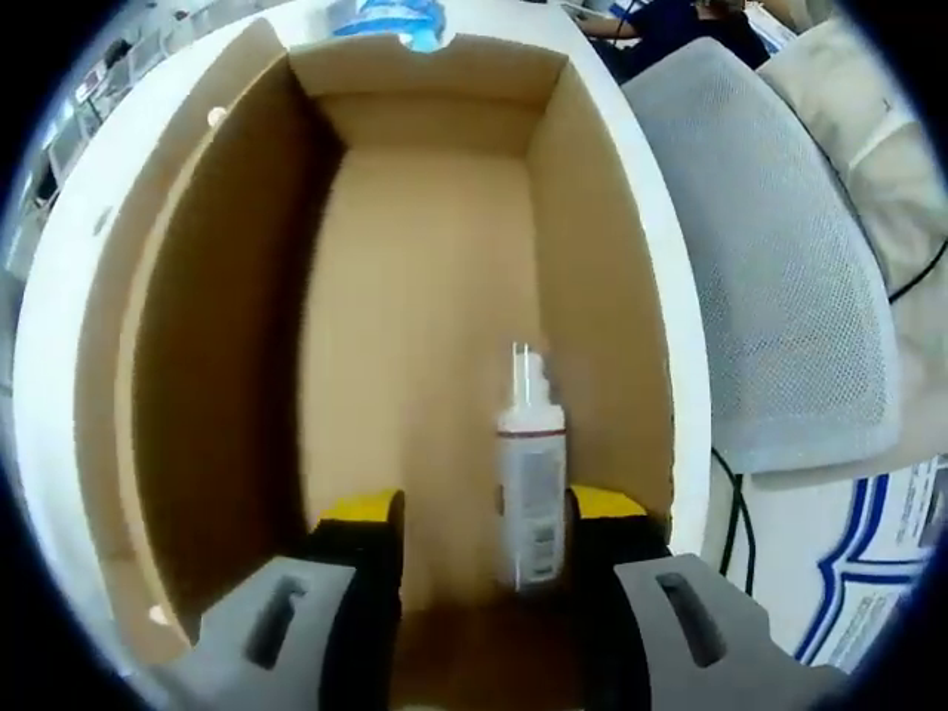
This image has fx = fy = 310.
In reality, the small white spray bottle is 0.029 m wide.
